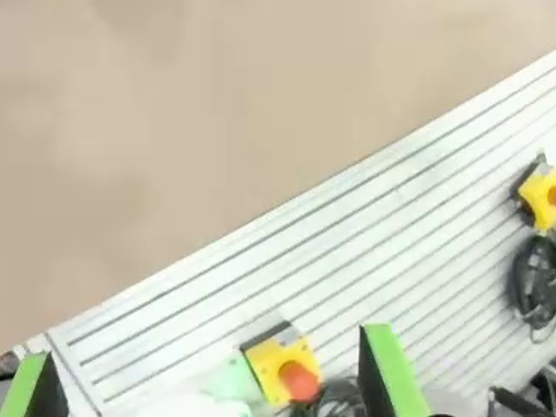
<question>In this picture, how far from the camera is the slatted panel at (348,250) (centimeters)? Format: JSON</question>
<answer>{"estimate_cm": 72.7}</answer>
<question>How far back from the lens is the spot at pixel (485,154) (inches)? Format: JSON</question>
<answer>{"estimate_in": 31.3}</answer>
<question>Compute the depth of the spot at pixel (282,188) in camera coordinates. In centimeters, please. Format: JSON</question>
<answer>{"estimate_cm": 51.5}</answer>
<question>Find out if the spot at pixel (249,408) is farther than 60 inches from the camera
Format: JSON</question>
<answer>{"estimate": false}</answer>
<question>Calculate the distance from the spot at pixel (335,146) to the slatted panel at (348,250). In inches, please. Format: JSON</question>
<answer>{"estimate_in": 9.1}</answer>
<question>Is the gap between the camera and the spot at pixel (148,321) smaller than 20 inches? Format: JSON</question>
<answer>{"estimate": false}</answer>
